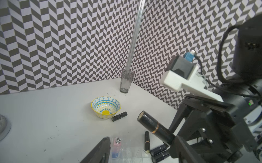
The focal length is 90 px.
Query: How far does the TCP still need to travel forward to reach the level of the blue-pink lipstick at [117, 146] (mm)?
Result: 133 mm
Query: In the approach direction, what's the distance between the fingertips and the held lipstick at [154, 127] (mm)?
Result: 31 mm
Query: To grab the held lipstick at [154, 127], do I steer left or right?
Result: right
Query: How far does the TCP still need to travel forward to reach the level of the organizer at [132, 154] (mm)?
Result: 121 mm
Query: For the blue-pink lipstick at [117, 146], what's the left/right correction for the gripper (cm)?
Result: 7.6 cm left
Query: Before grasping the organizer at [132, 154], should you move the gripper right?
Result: no
